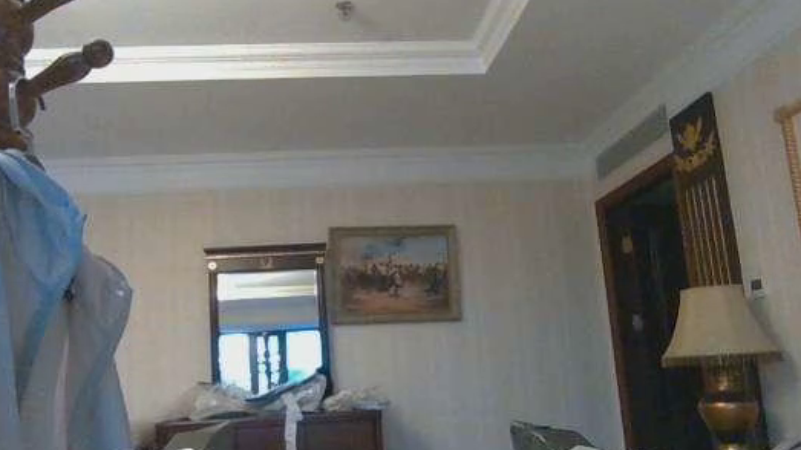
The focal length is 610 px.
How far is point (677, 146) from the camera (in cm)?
306.5
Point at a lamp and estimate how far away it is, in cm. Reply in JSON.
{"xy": [717, 334], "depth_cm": 241.3}
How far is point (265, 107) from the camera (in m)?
3.23
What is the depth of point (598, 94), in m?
3.33
